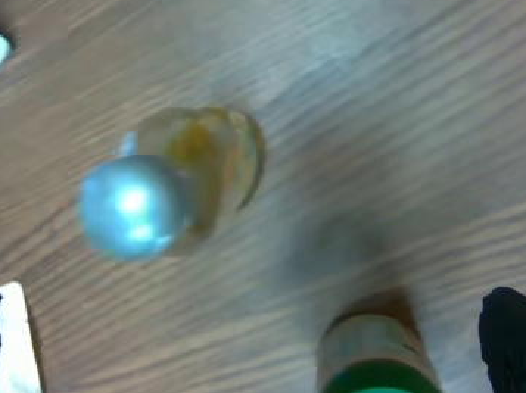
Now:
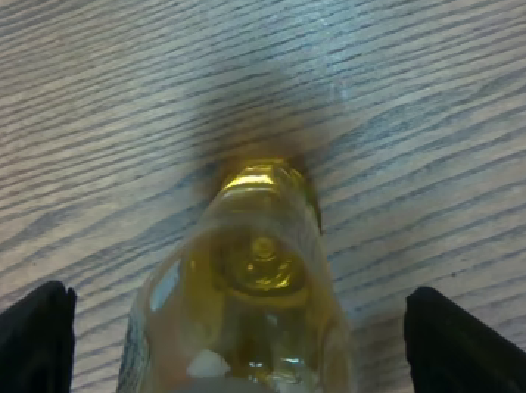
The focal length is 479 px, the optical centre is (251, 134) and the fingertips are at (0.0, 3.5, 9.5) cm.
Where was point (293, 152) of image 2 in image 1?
[244, 114]
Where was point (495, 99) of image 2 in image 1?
[373, 57]
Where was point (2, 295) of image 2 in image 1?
[63, 244]
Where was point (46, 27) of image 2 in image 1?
[71, 57]
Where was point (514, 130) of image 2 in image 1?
[390, 76]
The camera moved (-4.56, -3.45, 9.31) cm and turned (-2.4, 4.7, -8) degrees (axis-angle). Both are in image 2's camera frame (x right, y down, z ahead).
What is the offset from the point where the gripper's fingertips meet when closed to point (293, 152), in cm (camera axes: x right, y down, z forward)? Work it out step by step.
In image 1: (244, 114)
Lens distortion: small
Corrected for the turn = (244, 114) rotated by (2.4, -4.7, 8) degrees = (209, 90)
Parallax in x = 209 - 293 = -84 px
Pixels from centre = 209 - 251 = -42 px
Depth = (focal length * move right - pixels from centre * move ahead) / parallax = (479 * (-4.56) - (-42) * 9.31) / (-84) = (-2184.24 - (-391.02)) / (-84) = -1793.22 / (-84) = 21.3 cm
Right of the camera = (x - centre x) * depth / focal length = (293 - 251) * 21.3 / 479 = 1.9 cm
Down from the camera = (y - centre y) * depth / focal length = (152 - 134) * 21.3 / 479 = 0.8 cm
From the fingertips = (right, down, depth) - fingertips = (1.9, 0.8, 21.3) - (0.0, 3.5, 9.5) = (1.9, -2.7, 11.8) cm
If I closed now, would that point be between the fingertips? no
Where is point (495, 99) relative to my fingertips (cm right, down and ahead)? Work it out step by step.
In image 1: (373, 57)
Lens distortion: small
Corrected for the turn = (373, 57) rotated by (2.4, -4.7, 8) degrees = (343, 53)
Parallax in x = 343 - 495 = -152 px
Pixels from centre = 343 - 251 = 92 px
Depth = (focal length * move right - pixels from centre * move ahead) / parallax = (479 * (-4.56) - 92 * 9.31) / (-152) = (-2184.24 - 856.52) / (-152) = -3040.76 / (-152) = 20.0 cm
Right of the camera = (x - centre x) * depth / focal length = (495 - 251) * 20.0 / 479 = 10.2 cm
Down from the camera = (y - centre y) * depth / focal length = (99 - 134) * 20.0 / 479 = -1.5 cm
From the fingertips = (right, down, depth) - fingertips = (10.2, -1.5, 20.0) - (0.0, 3.5, 9.5) = (10.2, -5.0, 10.5) cm
If I closed now, would that point be between the fingertips? no
